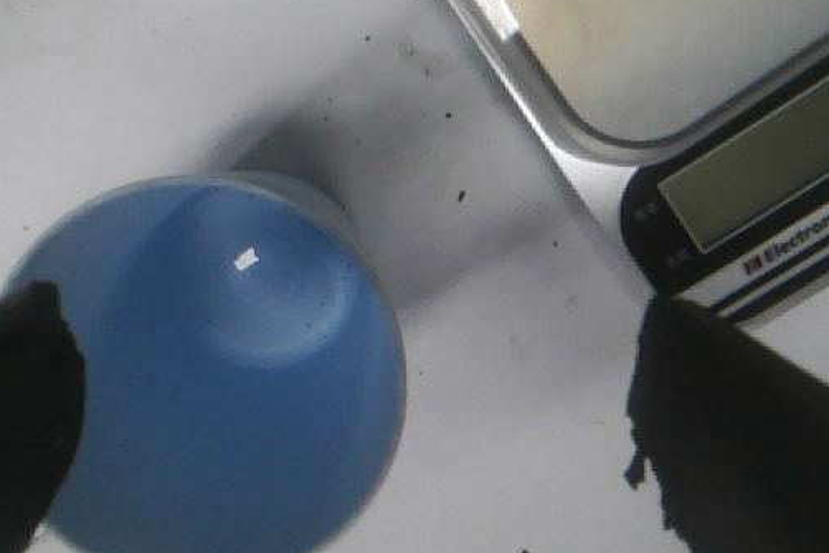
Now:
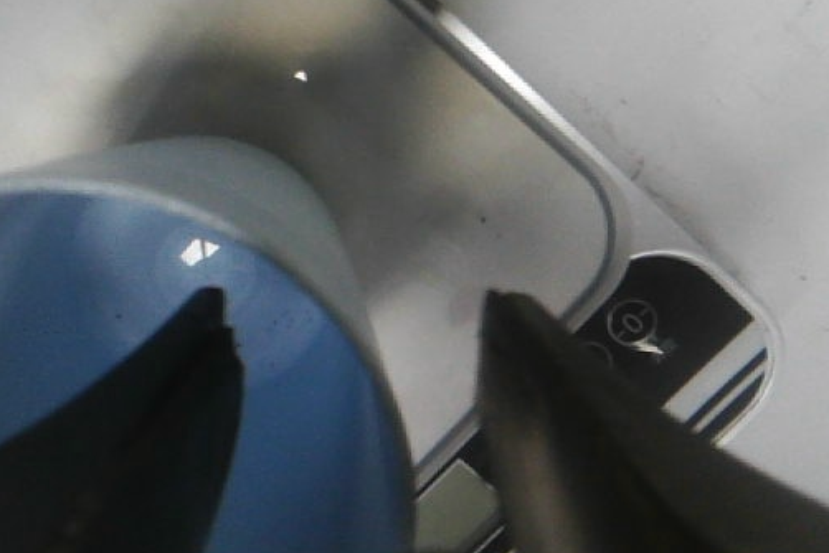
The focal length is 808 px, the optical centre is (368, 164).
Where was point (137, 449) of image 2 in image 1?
on the gripper
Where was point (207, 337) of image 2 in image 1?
on the gripper
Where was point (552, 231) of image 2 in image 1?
out of view
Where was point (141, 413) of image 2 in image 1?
on the gripper
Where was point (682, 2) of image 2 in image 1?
out of view
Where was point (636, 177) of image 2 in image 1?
out of view
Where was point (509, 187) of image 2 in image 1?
out of view
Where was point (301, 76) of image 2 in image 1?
out of view
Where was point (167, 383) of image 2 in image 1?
on the gripper
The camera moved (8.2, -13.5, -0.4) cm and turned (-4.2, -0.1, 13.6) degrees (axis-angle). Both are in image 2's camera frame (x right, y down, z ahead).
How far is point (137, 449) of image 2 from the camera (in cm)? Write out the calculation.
In image 1: it moves with the camera, so can't triangulate
Depth by eye ≈ 8.0 cm
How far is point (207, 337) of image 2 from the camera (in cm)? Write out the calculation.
In image 1: it moves with the camera, so can't triangulate
Depth by eye ≈ 11.0 cm
